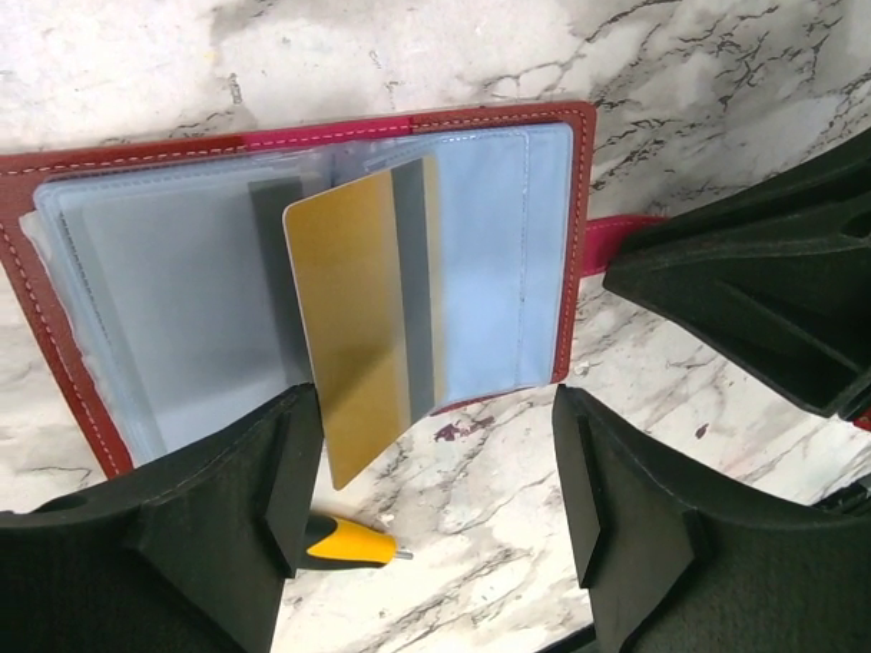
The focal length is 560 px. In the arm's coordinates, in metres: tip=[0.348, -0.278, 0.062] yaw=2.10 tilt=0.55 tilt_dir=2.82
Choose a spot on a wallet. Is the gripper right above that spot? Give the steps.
Wallet: pixel (494, 257)
Going straight down, the gripper lands at: (407, 355)
Gap right in the picture ≈ 0.033 m
Gap up in the picture ≈ 0.022 m
Picture right, in the arm's axes = (cos(yaw), sin(yaw)) = (cos(2.10), sin(2.10)) = (-0.505, 0.863)
Picture up, in the arm's axes = (-sin(yaw), cos(yaw)) = (-0.863, -0.505)
Move = gap right × picture right + gap up × picture up = 0.033 × (-0.505, 0.863) + 0.022 × (-0.863, -0.505) = (-0.036, 0.017) m
New position = tip + move = (0.348, -0.278) + (-0.036, 0.017) = (0.312, -0.261) m
Distance to move = √((-0.036)² + 0.017²) = 0.040 m
Lined up (within 0.02 m)? 0.040 ≥ 0.02, so no
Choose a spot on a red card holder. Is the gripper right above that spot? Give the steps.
Red card holder: pixel (502, 128)
Going straight down, the gripper lands at: (407, 355)
Gap right in the picture ≈ 0.035 m
Gap up in the picture ≈ 0.060 m
Picture right, in the arm's axes = (cos(yaw), sin(yaw)) = (cos(2.10), sin(2.10)) = (-0.505, 0.863)
Picture up, in the arm's axes = (-sin(yaw), cos(yaw)) = (-0.863, -0.505)
Move = gap right × picture right + gap up × picture up = 0.035 × (-0.505, 0.863) + 0.060 × (-0.863, -0.505) = (-0.069, 0.000) m
New position = tip + move = (0.348, -0.278) + (-0.069, 0.000) = (0.279, -0.278) m
Distance to move = √((-0.069)² + 0.000²) = 0.069 m
Lined up (within 0.02 m)? 0.069 ≥ 0.02, so no
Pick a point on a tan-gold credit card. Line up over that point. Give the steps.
Tan-gold credit card: pixel (358, 314)
Going straight down, the gripper lands at: (407, 355)
Gap right in the picture ≈ -0.015 m
Gap up in the picture ≈ 0.020 m
Picture right, in the arm's axes = (cos(yaw), sin(yaw)) = (cos(2.10), sin(2.10)) = (-0.505, 0.863)
Picture up, in the arm's axes = (-sin(yaw), cos(yaw)) = (-0.863, -0.505)
Move = gap right × picture right + gap up × picture up = -0.015 × (-0.505, 0.863) + 0.020 × (-0.863, -0.505) = (-0.010, -0.023) m
New position = tip + move = (0.348, -0.278) + (-0.010, -0.023) = (0.338, -0.301) m
Distance to move = √((-0.010)² + (-0.023)²) = 0.025 m
Lined up before moving (within 0.02 m)? 0.025 ≥ 0.02, so no
